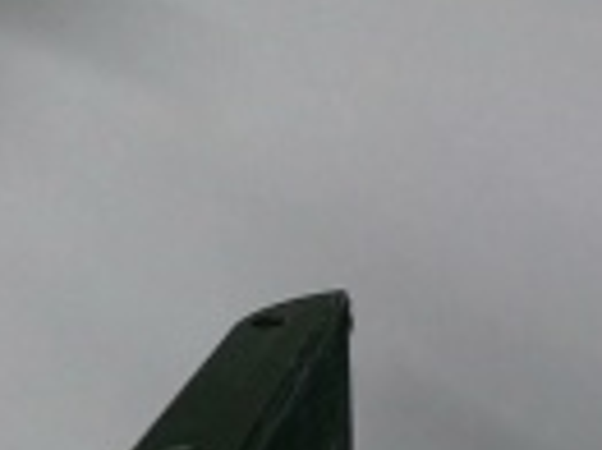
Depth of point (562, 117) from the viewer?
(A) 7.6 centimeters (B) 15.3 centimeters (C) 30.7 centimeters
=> B
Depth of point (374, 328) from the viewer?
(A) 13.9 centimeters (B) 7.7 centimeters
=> A
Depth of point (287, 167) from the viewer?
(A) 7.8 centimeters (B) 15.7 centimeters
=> B
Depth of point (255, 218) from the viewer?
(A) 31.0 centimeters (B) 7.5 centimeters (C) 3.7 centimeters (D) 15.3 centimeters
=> D
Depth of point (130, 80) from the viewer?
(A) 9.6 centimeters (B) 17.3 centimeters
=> B
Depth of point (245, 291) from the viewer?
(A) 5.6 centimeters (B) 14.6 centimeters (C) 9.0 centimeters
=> B
